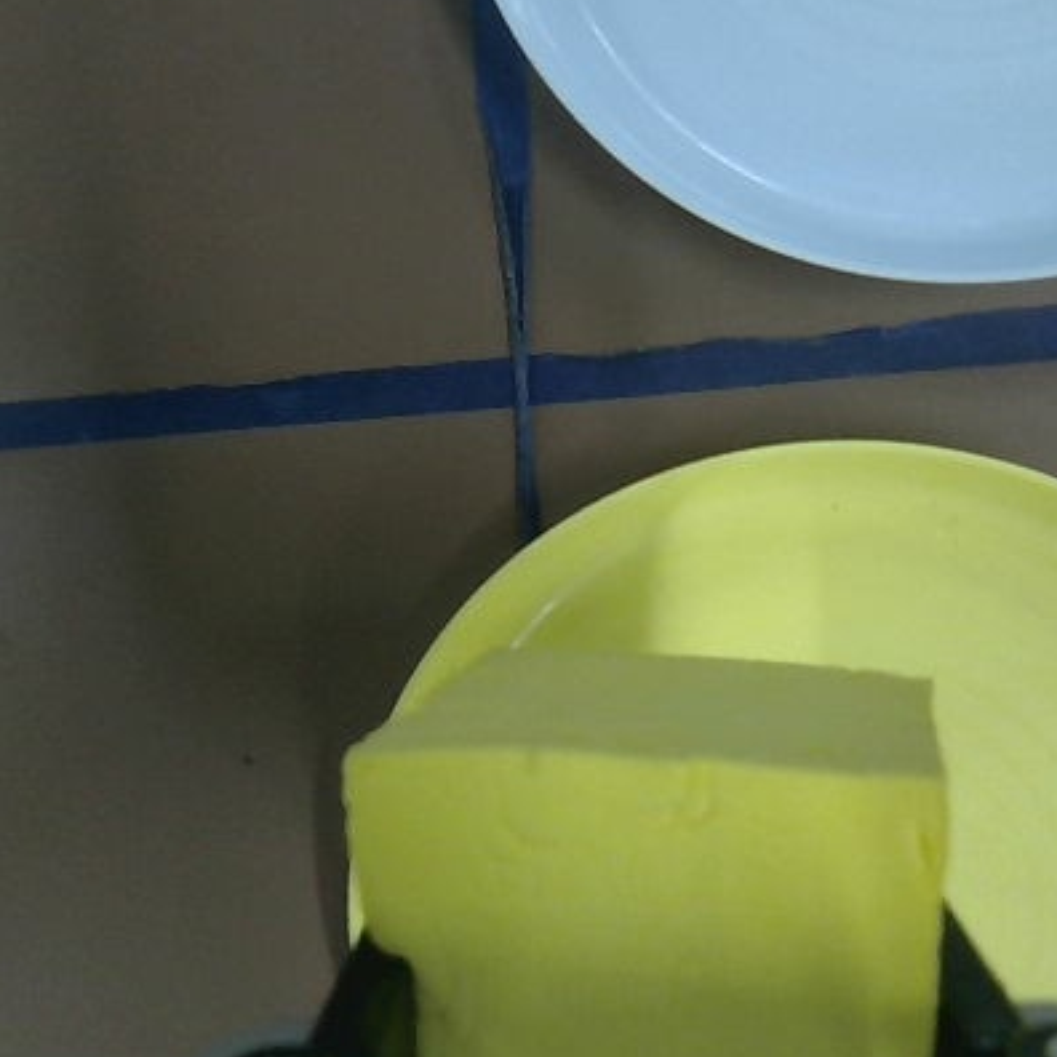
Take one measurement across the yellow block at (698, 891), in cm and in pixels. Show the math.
Actual span ≈ 6.1 cm
Endpoints: (353, 891), (940, 891)
Span in the image = 940 − 353 = 587 px
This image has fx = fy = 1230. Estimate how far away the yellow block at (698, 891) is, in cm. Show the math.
Depth = focal length × actual span ÷ span in the image = 1230 × 6.1 ÷ 587 = 12.8 cm
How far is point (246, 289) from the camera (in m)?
0.25
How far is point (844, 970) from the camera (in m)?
0.12
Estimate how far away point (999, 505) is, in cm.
22.5
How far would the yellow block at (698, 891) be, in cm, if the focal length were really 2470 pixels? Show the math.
Depth = focal length × actual span ÷ span in the image = 2470 × 6.1 ÷ 587 = 25.7 cm
